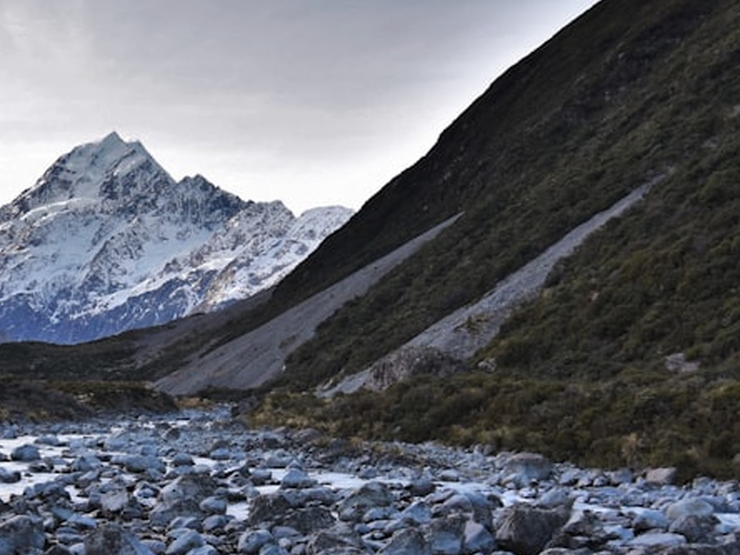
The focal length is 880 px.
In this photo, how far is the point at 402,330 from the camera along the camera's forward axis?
163 feet

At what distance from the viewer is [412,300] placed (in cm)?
5513

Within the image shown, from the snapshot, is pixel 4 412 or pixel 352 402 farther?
pixel 4 412

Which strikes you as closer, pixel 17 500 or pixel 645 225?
pixel 17 500

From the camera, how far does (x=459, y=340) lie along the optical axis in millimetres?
40259

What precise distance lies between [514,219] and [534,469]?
120 ft

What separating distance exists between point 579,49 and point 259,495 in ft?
240

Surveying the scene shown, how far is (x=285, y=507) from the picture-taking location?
45.9ft

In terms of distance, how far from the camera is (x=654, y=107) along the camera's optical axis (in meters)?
53.5

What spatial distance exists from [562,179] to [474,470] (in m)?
36.9

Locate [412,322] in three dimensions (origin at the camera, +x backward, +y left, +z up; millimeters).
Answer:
(-49679, -2104, -2530)

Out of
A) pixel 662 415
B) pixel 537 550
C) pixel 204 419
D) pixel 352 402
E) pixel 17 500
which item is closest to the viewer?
pixel 537 550

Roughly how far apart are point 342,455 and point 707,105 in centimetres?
3072

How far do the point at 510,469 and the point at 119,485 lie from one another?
8053 millimetres

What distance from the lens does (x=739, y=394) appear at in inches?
692

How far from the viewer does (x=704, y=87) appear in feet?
159

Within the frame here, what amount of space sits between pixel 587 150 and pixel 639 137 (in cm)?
684

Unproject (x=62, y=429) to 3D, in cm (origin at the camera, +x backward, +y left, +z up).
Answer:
(-3969, 1460, -724)

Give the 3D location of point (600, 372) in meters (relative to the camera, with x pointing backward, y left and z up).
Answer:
(-27.86, -6.63, -2.88)

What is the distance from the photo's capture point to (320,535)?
11.2 m

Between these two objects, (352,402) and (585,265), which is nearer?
(352,402)

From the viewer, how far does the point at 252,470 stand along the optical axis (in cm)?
2072

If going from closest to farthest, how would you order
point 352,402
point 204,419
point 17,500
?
point 17,500 → point 352,402 → point 204,419
